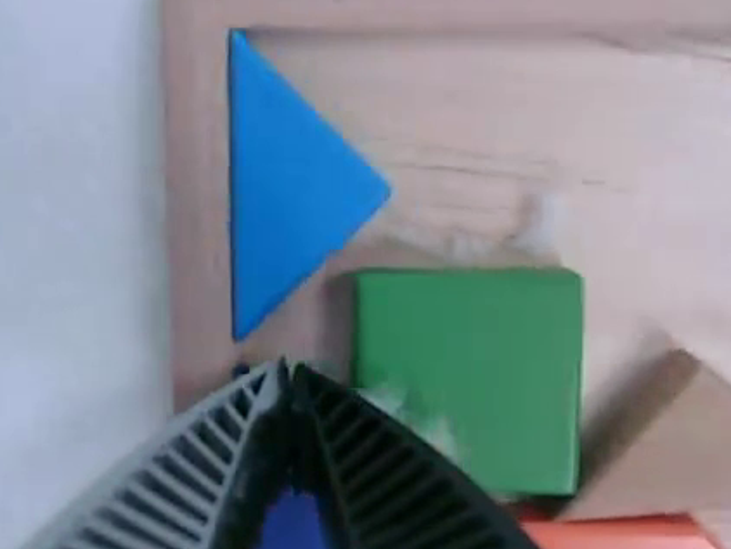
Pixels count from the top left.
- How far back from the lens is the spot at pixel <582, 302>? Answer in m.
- approximately 0.121 m
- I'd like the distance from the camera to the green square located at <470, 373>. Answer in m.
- approximately 0.121 m
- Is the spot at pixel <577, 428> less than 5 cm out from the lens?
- no
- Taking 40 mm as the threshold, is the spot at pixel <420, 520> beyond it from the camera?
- yes
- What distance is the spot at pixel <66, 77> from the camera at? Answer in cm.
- approximately 12.1 cm
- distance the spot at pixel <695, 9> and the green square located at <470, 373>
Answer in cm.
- approximately 6.4 cm
